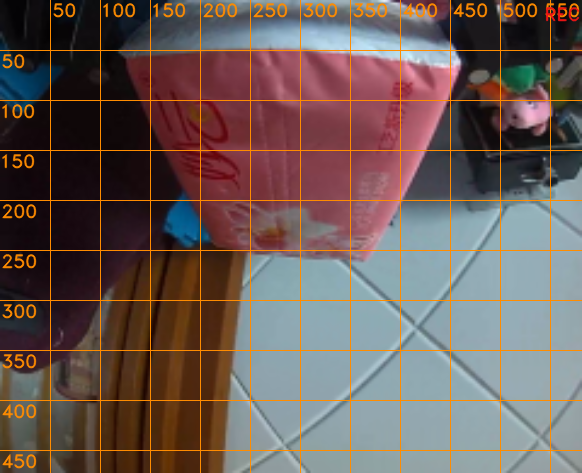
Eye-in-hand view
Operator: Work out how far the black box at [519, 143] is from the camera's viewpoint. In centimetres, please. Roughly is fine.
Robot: 44 centimeters.
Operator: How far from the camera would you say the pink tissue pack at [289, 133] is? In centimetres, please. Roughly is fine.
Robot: 9 centimeters.
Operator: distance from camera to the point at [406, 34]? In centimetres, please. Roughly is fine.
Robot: 6 centimeters.
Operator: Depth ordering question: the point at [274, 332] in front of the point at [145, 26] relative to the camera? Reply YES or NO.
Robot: NO.
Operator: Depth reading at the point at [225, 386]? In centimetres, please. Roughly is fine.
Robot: 65 centimeters.
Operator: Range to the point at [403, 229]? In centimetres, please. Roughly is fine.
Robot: 68 centimeters.
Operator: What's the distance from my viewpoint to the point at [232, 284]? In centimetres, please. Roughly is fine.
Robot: 74 centimeters.
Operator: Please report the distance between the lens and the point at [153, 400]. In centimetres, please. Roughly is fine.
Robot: 58 centimeters.
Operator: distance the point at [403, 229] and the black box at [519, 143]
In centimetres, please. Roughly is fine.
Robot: 35 centimeters.
